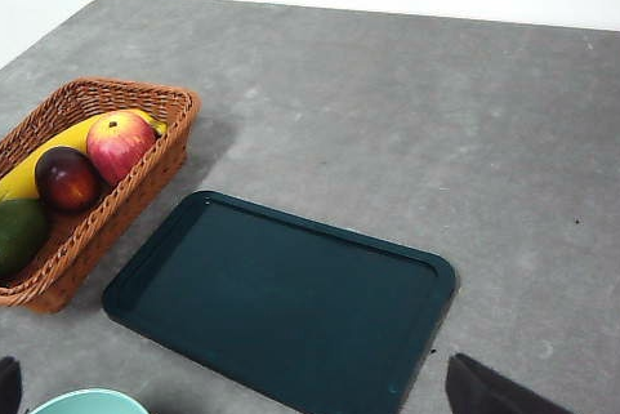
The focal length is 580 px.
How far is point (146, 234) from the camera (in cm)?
56.7
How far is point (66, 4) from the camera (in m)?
1.054
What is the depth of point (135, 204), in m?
0.570
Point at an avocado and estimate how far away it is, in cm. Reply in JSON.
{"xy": [8, 237], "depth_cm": 51.9}
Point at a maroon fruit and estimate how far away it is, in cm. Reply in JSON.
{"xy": [66, 178], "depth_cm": 55.9}
